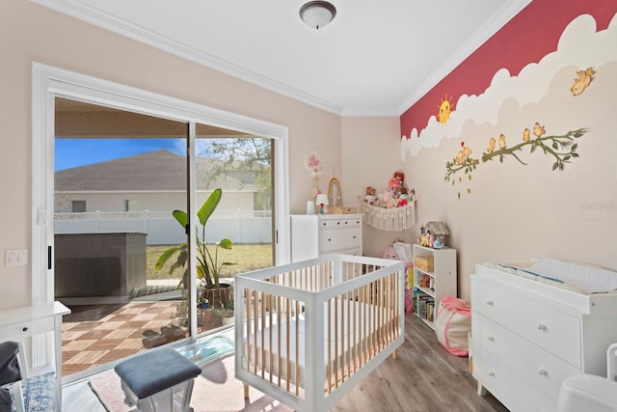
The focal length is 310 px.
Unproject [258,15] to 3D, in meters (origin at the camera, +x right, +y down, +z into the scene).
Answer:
(-0.34, -1.30, 2.14)

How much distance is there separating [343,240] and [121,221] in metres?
2.13

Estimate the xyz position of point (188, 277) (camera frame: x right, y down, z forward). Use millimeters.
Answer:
(-1061, 631, 2762)

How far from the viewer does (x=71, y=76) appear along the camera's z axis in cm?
202

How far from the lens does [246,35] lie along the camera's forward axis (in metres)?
2.39

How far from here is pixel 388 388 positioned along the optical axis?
6.74 ft

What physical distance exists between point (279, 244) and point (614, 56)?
292 cm

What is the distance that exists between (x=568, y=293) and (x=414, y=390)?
1.16 meters

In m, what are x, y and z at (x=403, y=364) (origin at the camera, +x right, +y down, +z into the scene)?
(0.72, 1.20, 2.37)

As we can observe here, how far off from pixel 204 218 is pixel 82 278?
1.01m

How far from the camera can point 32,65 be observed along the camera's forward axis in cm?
188

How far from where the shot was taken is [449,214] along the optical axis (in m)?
3.01

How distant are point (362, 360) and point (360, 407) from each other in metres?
0.26

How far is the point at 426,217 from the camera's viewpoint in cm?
347

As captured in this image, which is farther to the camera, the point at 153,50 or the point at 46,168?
the point at 153,50

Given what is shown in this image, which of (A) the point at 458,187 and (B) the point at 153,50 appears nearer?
(B) the point at 153,50

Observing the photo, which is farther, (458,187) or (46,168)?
(458,187)

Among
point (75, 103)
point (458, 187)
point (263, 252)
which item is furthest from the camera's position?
point (263, 252)

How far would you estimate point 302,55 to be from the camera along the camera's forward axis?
2.71m

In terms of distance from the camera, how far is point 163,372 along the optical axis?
1494 millimetres

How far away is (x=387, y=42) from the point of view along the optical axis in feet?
8.23

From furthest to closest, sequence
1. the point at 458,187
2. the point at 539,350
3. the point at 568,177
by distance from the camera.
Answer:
the point at 458,187
the point at 568,177
the point at 539,350

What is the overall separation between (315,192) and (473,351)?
7.48 ft
